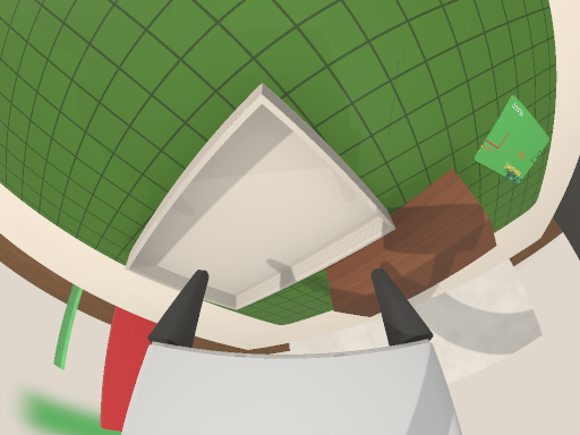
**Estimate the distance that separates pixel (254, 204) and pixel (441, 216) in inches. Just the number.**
4.4

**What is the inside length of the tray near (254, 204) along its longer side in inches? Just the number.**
6.3

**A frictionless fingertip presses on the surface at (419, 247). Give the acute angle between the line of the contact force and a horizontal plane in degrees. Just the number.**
0

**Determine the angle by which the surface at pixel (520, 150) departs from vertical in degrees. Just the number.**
90

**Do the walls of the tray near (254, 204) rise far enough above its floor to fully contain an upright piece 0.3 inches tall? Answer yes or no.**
yes

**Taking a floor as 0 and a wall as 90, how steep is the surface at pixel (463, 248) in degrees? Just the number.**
0

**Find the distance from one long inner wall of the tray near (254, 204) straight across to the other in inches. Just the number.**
4.2

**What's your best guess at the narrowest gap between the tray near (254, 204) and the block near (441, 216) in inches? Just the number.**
0.3

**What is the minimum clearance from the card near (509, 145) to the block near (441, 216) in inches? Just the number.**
0.7

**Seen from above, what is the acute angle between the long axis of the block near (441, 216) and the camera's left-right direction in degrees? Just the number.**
50

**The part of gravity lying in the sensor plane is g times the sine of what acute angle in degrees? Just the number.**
48

